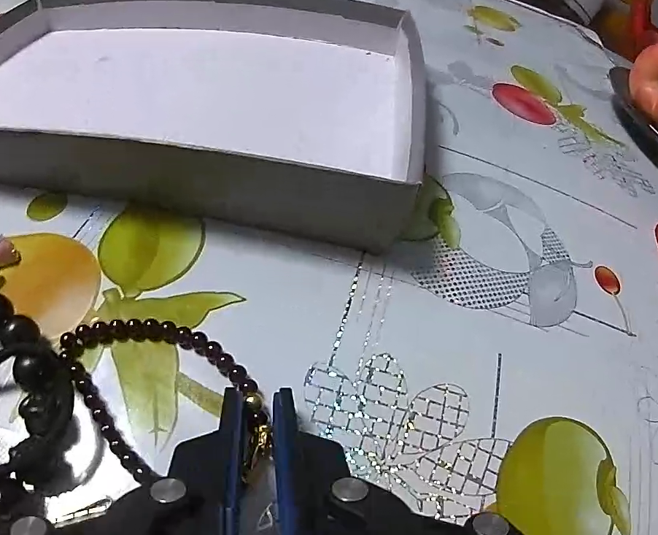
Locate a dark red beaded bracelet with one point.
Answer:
(143, 325)

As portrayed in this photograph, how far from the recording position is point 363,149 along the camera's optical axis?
21.3 cm

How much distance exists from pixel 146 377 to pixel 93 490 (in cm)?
3.9

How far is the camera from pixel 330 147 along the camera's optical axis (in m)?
0.210

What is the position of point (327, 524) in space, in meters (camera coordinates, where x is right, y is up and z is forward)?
(0.001, -0.045, 0.071)

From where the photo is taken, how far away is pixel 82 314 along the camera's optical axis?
0.137 meters

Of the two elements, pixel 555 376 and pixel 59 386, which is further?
pixel 555 376

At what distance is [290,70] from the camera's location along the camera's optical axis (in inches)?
10.09

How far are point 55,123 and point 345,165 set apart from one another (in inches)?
6.12

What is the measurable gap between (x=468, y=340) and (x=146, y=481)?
0.384 ft

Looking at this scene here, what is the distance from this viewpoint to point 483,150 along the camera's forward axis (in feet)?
0.780

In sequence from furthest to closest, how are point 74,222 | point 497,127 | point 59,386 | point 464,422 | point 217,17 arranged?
1. point 217,17
2. point 497,127
3. point 74,222
4. point 464,422
5. point 59,386

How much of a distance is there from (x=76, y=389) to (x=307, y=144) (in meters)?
0.149

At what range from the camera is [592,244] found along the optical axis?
0.205 m

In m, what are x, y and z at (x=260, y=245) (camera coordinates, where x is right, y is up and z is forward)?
(-0.026, 0.008, 0.169)

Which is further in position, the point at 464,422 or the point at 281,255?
the point at 281,255

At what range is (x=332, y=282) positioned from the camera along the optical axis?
6.42 inches

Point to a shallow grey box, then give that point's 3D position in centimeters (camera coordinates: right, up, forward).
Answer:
(150,161), at (-6.3, 3.9, 15.0)

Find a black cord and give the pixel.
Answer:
(4, 395)

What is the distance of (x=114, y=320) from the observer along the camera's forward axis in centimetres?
13.6
